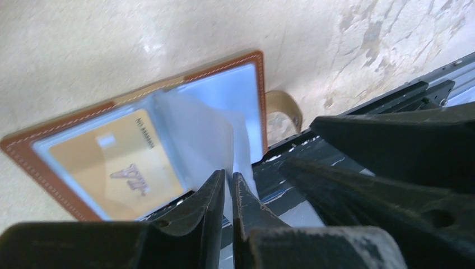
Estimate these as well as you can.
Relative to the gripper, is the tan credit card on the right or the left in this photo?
Left.

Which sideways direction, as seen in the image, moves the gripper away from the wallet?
Right.

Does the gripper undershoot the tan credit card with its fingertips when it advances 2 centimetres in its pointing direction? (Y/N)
N.

